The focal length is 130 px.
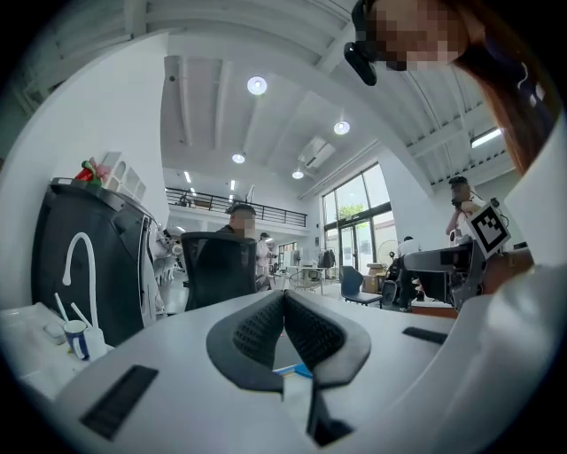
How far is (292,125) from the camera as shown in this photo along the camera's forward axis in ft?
15.902

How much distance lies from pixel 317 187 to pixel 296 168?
5.160 ft

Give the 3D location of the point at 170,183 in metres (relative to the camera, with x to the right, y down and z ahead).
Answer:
(-5.942, -2.158, 5.738)

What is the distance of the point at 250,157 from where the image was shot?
6695 millimetres

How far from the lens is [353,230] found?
550.3 cm

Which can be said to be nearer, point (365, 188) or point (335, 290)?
point (335, 290)

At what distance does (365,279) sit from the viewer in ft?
12.316

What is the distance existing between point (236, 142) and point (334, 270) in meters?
7.827

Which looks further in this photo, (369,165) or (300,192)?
(300,192)

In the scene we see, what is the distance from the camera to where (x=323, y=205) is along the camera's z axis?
7.336m

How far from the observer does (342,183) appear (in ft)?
20.586

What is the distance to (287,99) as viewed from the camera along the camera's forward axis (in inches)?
154.78

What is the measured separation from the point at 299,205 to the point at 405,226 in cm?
601.5

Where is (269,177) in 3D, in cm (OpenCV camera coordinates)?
(-75.8, -273.3, 755.0)

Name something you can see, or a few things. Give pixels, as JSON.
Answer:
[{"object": "squeegee", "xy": [297, 370]}]

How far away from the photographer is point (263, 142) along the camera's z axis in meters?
5.830

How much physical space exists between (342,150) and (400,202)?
3682mm

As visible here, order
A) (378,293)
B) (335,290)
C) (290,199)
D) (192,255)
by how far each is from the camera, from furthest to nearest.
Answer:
(290,199) > (335,290) > (378,293) > (192,255)
